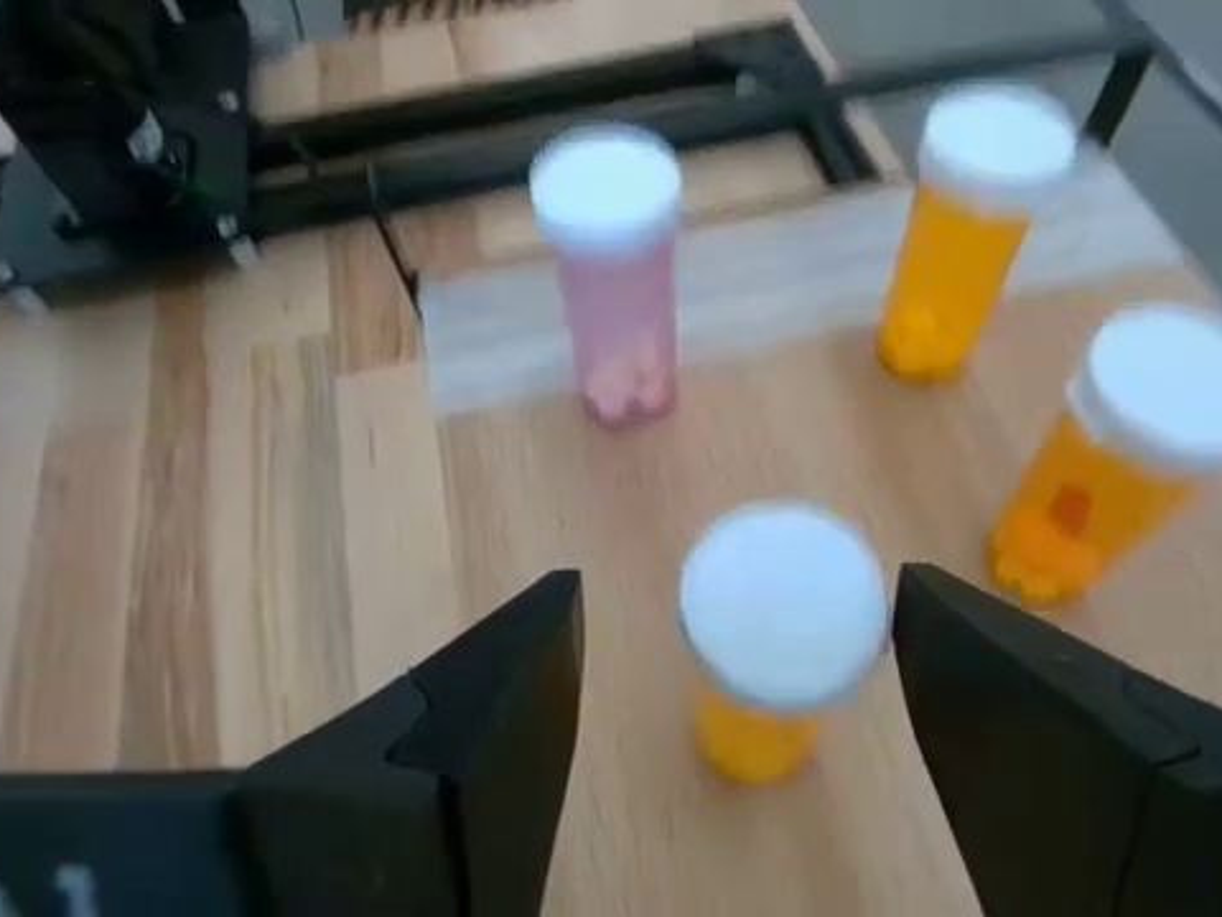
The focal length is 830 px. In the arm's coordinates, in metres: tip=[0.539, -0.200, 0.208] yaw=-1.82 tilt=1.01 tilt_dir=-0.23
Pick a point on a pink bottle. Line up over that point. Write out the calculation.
Pink bottle: at (612, 268)
Where the gripper would land: (748, 603)
Error right in the picture: about -0.021 m
Error up in the picture: about 0.065 m
Picture right, in the arm's axes = (cos(yaw), sin(yaw)) = (cos(-1.82), sin(-1.82)) = (-0.247, -0.969)
Picture up, in the arm's axes = (-sin(yaw), cos(yaw)) = (0.969, -0.247)
Move = error right * picture right + error up * picture up = -0.021 * (-0.247, -0.969) + 0.065 * (0.969, -0.247) = (0.068, 0.004) m
New position = tip + move = (0.539, -0.200) + (0.068, 0.004) = (0.607, -0.196) m
Distance to move = sqrt(0.068^2 + 0.004^2) = 0.068 m
Lined up to begin with (within 0.02 m)? 0.068 >= 0.02, so no
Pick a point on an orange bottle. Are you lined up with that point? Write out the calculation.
Orange bottle: at (777, 638)
Where the gripper would land: (748, 603)
Error right in the picture: about 0.002 m
Error up in the picture: about -0.008 m
Picture right, in the arm's axes = (cos(yaw), sin(yaw)) = (cos(-1.82), sin(-1.82)) = (-0.247, -0.969)
Picture up, in the arm's axes = (-sin(yaw), cos(yaw)) = (0.969, -0.247)
Move = error right * picture right + error up * picture up = 0.002 * (-0.247, -0.969) + (-0.008) * (0.969, -0.247) = (-0.008, 0.000) m
New position = tip + move = (0.539, -0.200) + (-0.008, 0.000) = (0.531, -0.200) m
Distance to move = sqrt((-0.008)^2 + 0.000^2) = 0.008 m
Lined up (within 0.02 m)? 0.008 < 0.02, so yes
